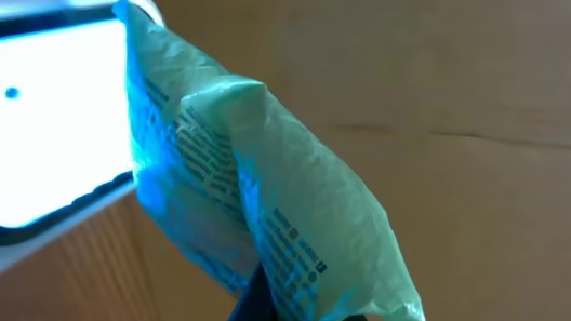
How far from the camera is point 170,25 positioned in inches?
8.70

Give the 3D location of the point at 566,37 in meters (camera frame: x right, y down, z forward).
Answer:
(0.152, -0.066, 0.180)

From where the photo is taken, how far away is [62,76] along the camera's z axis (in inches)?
4.70

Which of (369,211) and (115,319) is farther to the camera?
(115,319)

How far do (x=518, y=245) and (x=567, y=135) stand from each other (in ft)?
0.285

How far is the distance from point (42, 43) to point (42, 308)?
17.4 cm

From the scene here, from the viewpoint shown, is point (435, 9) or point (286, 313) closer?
point (286, 313)

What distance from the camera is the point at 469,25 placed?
0.610ft

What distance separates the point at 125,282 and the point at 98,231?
6.1 cm

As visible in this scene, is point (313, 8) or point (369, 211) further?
point (313, 8)

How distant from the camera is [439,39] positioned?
0.632 feet

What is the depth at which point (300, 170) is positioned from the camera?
0.247 ft

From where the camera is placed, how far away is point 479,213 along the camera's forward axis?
0.240 meters

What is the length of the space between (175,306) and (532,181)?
0.324 metres

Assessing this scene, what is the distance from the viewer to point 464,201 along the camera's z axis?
0.238 m

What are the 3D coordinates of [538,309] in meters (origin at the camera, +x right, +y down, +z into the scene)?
(0.197, 0.117, 0.269)

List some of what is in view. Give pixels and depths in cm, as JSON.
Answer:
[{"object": "tan panel", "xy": [496, 62], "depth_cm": 19.2}]

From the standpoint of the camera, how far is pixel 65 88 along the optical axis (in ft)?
0.399
